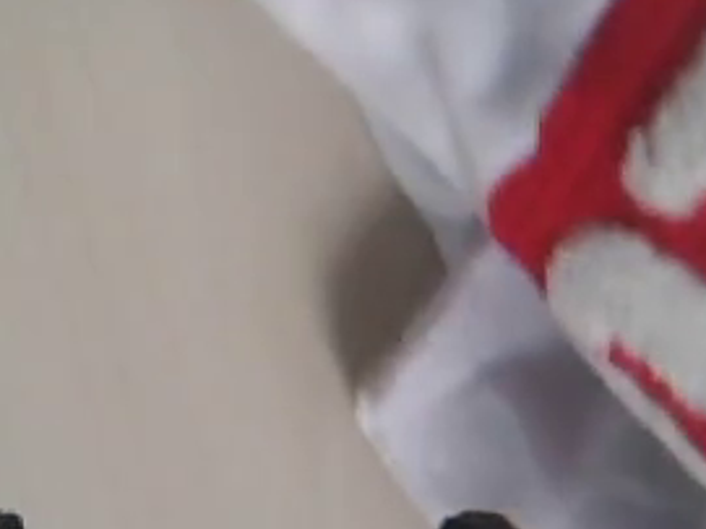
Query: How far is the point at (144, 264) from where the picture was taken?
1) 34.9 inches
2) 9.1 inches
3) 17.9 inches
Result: 2)
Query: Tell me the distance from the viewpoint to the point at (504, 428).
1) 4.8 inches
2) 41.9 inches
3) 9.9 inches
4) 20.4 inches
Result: 3)
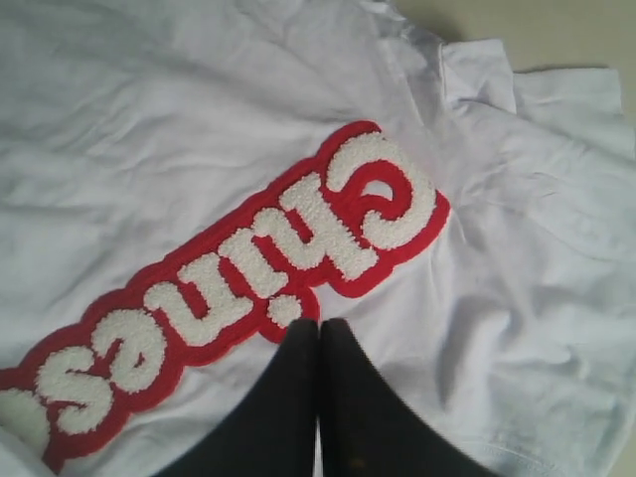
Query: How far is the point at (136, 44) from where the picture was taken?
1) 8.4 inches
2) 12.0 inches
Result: 2)
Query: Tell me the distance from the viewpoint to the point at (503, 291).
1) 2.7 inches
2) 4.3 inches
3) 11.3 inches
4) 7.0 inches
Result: 3)
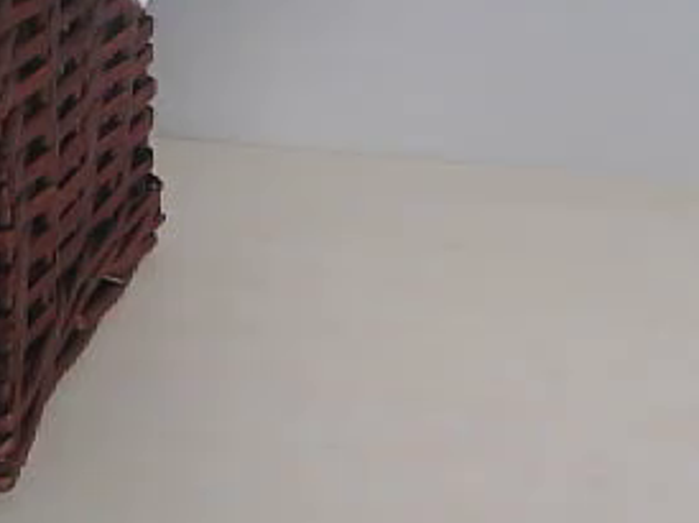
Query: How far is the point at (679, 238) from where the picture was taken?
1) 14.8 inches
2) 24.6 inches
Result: 2)
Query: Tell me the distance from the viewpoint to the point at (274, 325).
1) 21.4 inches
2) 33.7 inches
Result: 1)
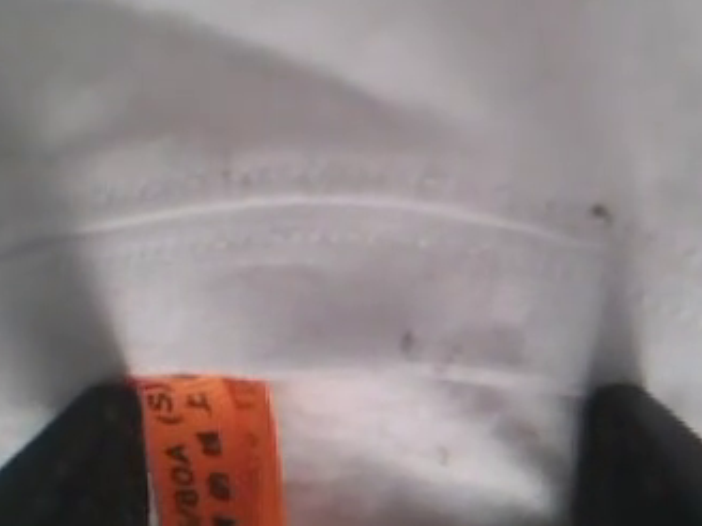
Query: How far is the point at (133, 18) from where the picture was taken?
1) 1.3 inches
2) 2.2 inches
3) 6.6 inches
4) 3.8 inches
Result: 4)
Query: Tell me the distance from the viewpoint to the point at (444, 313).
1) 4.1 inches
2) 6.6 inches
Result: 1)
